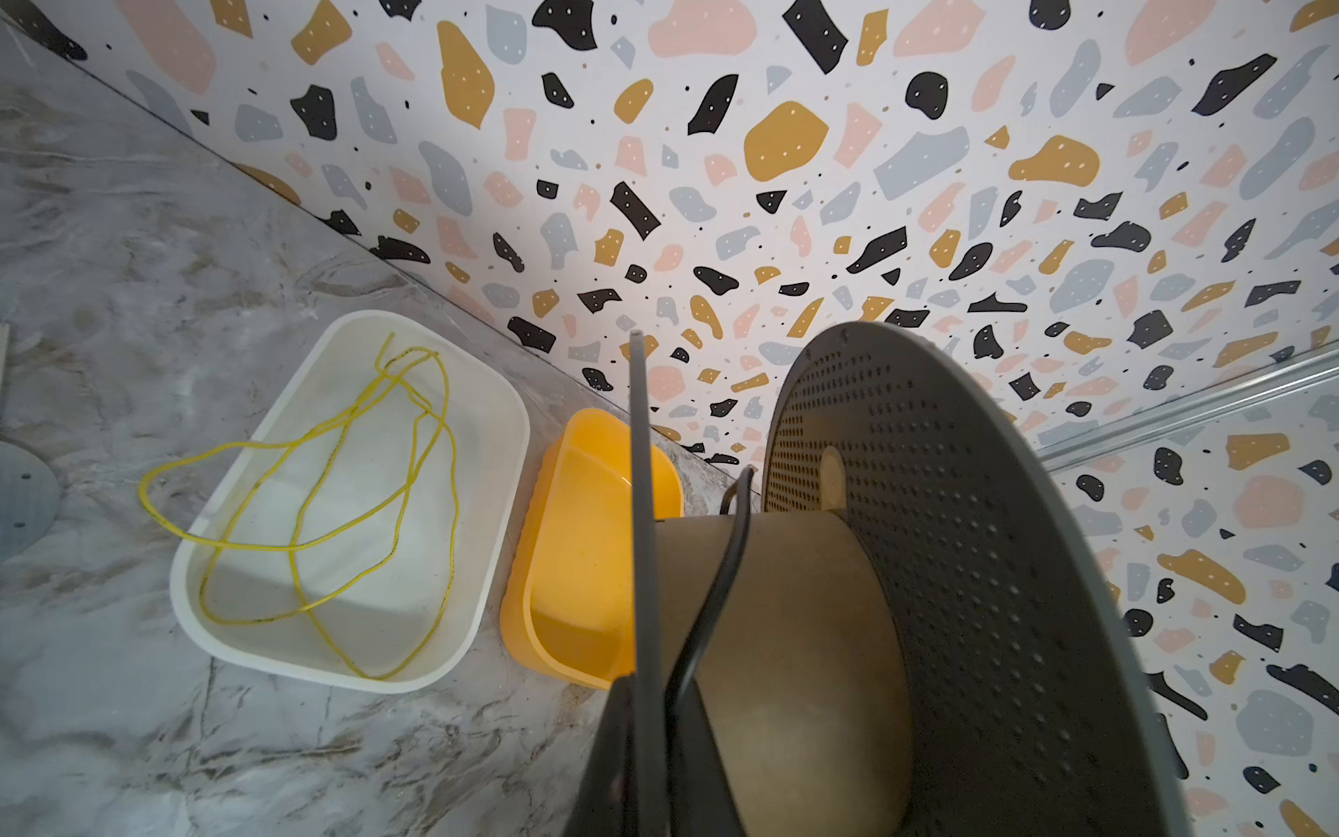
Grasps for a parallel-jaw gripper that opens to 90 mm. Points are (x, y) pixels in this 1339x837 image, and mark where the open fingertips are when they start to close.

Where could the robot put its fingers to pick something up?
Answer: [[237, 428], [316, 460]]

